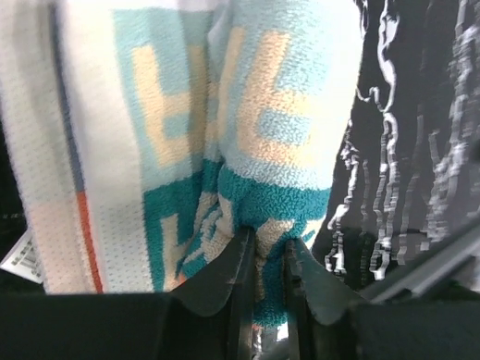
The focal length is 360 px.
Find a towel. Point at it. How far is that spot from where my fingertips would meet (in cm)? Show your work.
Where the fingertips would meet: at (270, 241), depth: about 14.9 cm
Towel: at (190, 125), depth: about 14.7 cm
Forward = object depth - fingertip depth = 14.7 - 14.9 = -0.2 cm
Right of the fingertips: about -3.2 cm
Down from the fingertips: about -4.7 cm
Straight-line distance = sqrt(forward^2 + right^2 + down^2) = sqrt((-0.2)^2 + (-3.2)^2 + (-4.7)^2) = 5.7 cm
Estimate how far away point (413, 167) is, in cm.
31.5
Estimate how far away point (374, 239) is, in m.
0.295
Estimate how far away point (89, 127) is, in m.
0.123
